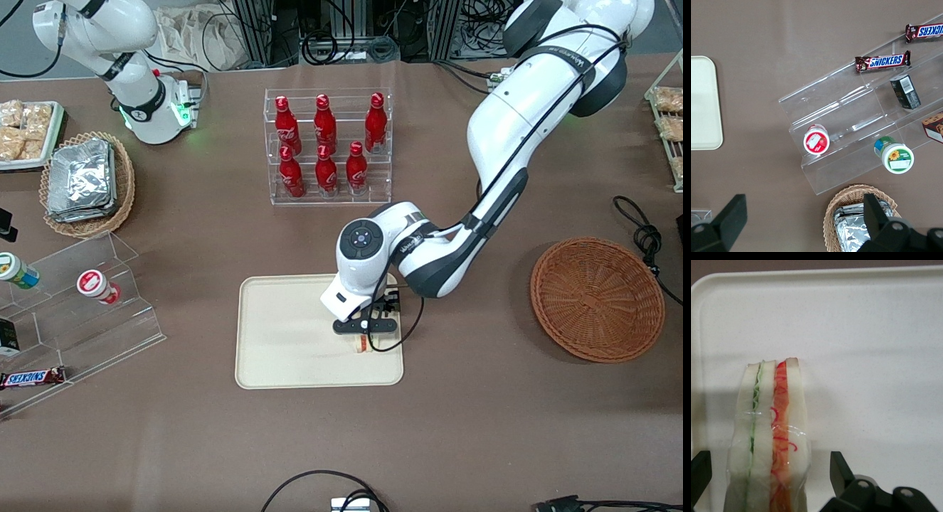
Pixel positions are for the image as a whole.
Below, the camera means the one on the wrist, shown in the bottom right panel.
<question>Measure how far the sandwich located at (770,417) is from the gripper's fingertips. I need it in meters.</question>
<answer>Approximately 0.037 m</answer>
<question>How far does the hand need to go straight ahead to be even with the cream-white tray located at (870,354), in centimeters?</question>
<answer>Approximately 3.9 cm</answer>
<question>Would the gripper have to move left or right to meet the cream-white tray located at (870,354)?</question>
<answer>Right</answer>
